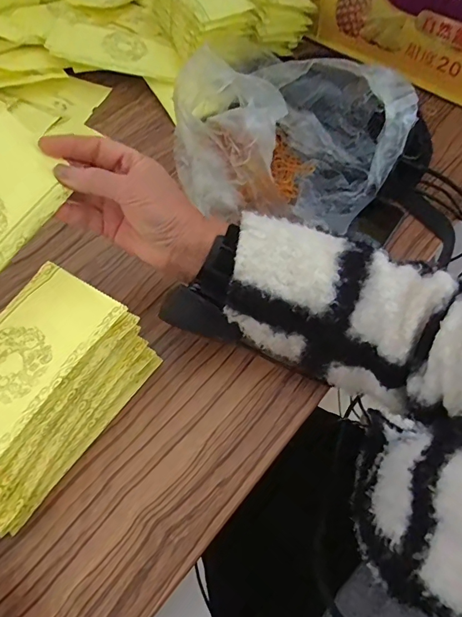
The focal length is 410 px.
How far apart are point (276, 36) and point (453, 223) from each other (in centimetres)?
36.1

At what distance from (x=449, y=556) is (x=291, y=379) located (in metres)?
0.173

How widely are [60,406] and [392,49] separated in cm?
62.5

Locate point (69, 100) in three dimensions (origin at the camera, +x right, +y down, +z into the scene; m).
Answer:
(-0.221, -0.283, 0.566)

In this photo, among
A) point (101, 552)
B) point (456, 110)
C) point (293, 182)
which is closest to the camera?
point (101, 552)

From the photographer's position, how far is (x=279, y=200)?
370 millimetres

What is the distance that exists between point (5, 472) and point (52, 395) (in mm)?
58

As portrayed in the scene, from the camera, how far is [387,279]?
12.74 inches

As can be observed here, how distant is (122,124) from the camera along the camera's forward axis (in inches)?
22.70

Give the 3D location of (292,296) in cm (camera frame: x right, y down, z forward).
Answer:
(4.7, -0.9, 32.0)

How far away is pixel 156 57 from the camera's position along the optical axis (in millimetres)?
572

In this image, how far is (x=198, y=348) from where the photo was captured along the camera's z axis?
38.0cm

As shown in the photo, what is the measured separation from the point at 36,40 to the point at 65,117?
0.110 m

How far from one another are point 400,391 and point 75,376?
0.256 meters

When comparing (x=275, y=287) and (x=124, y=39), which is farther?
(x=124, y=39)

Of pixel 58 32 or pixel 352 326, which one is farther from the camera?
pixel 58 32

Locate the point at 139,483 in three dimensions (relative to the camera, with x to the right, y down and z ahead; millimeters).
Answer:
(-73, 140, 330)

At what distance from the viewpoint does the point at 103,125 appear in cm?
57.2

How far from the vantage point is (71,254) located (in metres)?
0.436

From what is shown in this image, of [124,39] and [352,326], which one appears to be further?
[124,39]

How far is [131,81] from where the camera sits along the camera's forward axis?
581 mm

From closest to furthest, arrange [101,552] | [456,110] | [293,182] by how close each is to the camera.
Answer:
[101,552], [293,182], [456,110]

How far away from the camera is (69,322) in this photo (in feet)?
1.043
